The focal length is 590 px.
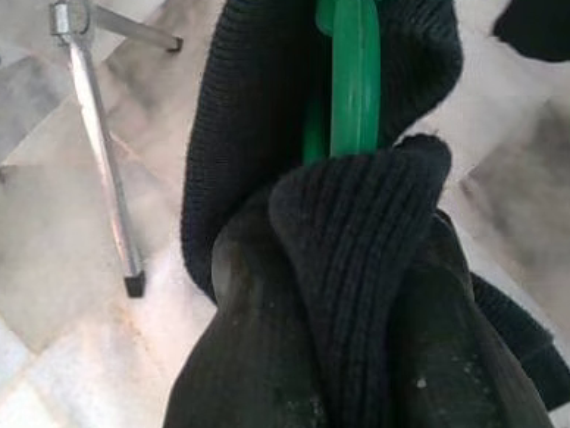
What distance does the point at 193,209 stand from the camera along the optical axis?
115mm

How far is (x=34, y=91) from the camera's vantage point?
0.991m

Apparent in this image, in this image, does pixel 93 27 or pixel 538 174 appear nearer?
pixel 93 27

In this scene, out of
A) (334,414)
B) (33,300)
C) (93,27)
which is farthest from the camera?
(33,300)

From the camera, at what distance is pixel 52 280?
83.2cm

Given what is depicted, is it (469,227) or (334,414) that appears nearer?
(334,414)

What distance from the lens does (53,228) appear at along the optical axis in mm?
867

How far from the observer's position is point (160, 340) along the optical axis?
77.7cm

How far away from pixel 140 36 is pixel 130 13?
223 millimetres

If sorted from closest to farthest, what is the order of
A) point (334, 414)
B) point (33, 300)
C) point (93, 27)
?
point (334, 414)
point (93, 27)
point (33, 300)

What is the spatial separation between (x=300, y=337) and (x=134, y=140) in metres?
0.903

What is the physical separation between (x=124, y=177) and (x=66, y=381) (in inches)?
12.05

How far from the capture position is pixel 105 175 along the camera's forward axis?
0.729 m

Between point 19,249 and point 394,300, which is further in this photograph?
point 19,249

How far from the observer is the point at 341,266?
61 millimetres

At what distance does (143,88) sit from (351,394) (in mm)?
966

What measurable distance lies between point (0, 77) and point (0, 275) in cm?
37.9

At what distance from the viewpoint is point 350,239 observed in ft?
0.203

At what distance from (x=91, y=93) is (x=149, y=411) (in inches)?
15.67

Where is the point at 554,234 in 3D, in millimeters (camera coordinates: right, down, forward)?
(359, 28, 780)

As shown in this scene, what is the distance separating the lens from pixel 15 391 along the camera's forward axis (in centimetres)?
76.7

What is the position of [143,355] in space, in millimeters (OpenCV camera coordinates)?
(-187, 186, 771)

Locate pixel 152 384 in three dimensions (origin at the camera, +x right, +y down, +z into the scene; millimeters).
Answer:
(-171, 219, 751)
